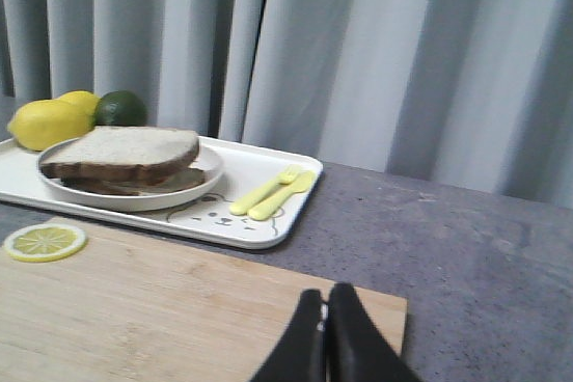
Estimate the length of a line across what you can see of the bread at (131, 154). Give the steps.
Physical size ≈ 14.9 cm
Endpoints: (52, 154), (197, 154)
Apparent size = 197 − 52 = 145 px
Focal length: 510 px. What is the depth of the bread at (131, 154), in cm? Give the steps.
Depth = focal length × physical size ÷ apparent size = 510 × 14.9 ÷ 145 = 52.4 cm
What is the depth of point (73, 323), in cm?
34.0
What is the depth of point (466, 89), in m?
0.719
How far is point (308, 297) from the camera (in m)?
0.108
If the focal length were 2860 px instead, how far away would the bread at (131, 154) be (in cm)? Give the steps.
Depth = focal length × physical size ÷ apparent size = 2860 × 14.9 ÷ 145 = 293.9 cm
